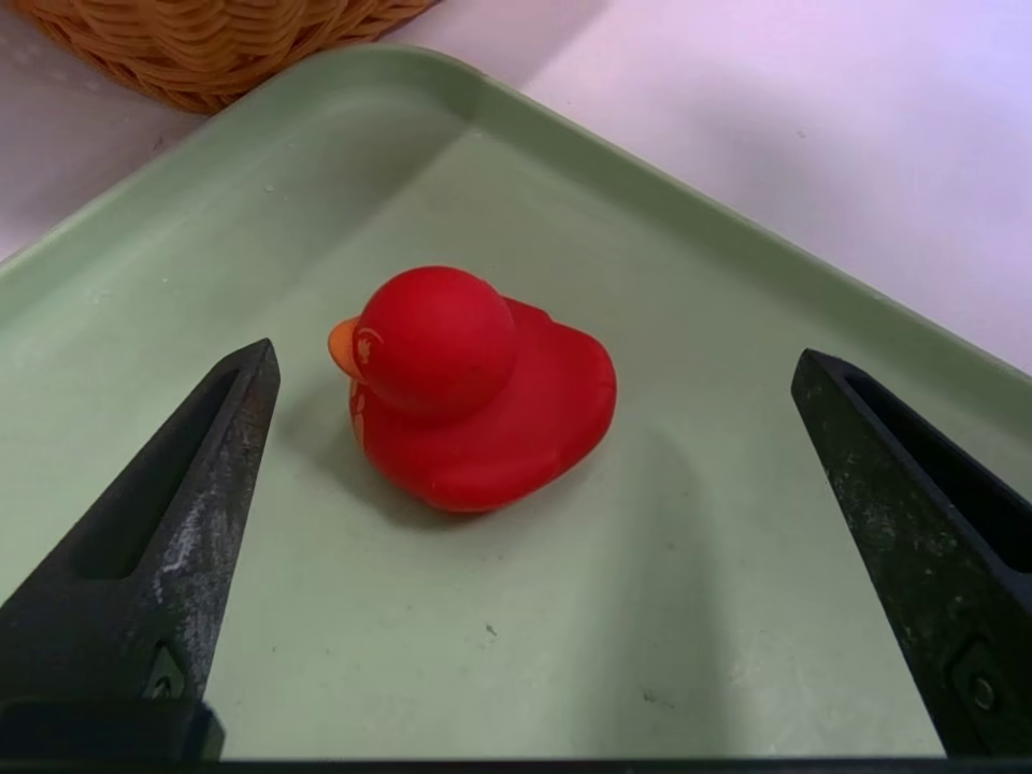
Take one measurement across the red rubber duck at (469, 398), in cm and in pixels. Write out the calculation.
Actual size ≈ 5.1 cm
Opposite edges: (335, 327), (582, 458)
Size in pixels = √((582 − 335)² + (458 − 327)²) = 280 px
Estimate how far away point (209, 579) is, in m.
0.09
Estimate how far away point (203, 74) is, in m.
0.17
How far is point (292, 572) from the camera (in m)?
0.13
